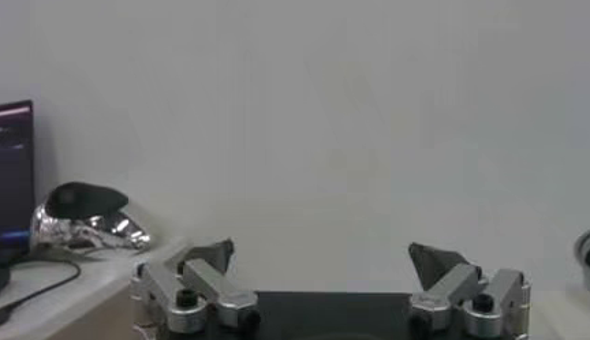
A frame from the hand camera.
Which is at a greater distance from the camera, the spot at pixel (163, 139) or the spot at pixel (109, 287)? The spot at pixel (163, 139)
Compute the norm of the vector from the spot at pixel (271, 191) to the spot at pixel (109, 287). Around 26 centimeters
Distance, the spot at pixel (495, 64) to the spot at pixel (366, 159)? Around 22 centimeters
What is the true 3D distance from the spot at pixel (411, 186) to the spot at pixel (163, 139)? Around 40 centimeters
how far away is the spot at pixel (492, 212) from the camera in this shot Around 64 centimeters
